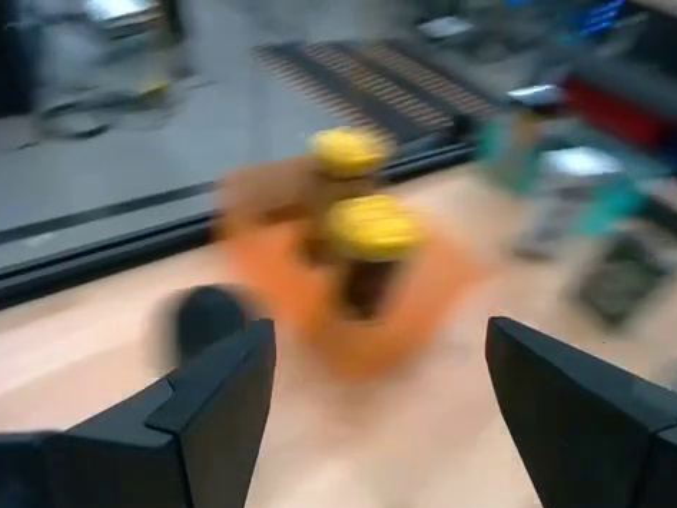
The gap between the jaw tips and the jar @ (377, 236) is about 0.166 meters.
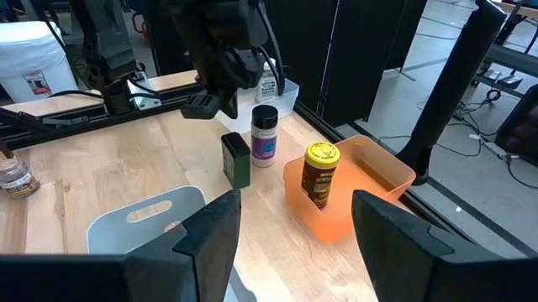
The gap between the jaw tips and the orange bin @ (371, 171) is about 0.428 meters.
